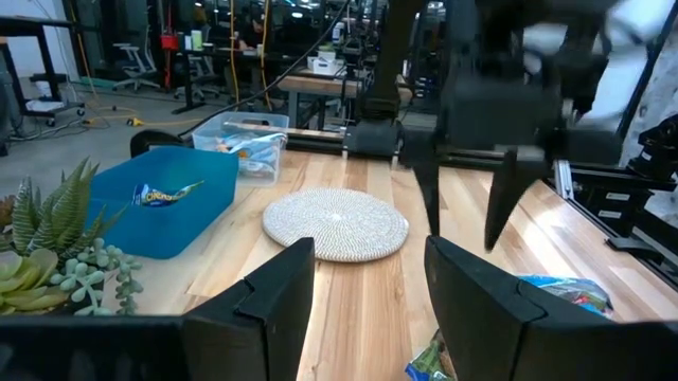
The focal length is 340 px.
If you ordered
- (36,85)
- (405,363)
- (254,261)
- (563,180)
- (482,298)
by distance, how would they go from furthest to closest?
(36,85) → (563,180) → (254,261) → (405,363) → (482,298)

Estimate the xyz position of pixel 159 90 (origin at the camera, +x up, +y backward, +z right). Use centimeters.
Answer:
(133.4, -437.5, -234.0)

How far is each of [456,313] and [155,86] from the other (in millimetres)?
4895

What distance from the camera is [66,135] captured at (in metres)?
2.930

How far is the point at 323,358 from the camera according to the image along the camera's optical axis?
0.278 metres

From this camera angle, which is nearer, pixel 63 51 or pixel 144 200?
pixel 144 200

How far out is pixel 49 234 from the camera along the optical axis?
0.800 ft

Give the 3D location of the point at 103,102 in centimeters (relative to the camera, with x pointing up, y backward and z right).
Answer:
(105.4, -387.9, -272.2)

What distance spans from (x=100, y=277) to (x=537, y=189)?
70.0cm

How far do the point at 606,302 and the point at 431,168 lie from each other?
0.246 metres

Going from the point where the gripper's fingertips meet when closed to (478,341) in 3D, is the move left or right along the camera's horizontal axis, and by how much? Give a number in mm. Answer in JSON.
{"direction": "right", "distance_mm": 19}

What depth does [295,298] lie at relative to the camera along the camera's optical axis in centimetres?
7.9

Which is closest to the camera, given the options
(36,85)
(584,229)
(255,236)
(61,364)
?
(61,364)

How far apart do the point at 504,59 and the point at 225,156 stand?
0.390m

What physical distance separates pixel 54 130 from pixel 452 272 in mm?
3978

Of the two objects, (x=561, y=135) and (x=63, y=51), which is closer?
(x=561, y=135)

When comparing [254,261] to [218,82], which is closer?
[254,261]

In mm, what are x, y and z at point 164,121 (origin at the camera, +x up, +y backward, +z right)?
(725, -3382, -1754)

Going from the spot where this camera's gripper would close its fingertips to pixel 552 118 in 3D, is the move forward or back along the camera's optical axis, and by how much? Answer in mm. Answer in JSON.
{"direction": "forward", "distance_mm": 92}

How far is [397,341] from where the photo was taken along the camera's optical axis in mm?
301

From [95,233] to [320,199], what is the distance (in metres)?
0.304

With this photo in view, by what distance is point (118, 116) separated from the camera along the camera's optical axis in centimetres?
345.9

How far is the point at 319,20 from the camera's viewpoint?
3.333m

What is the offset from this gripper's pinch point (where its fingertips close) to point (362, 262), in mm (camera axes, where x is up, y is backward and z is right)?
(-61, -290, 15)

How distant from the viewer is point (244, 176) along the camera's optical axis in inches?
23.25

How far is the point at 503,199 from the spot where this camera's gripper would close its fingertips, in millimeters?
198

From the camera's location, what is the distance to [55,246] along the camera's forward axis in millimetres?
245
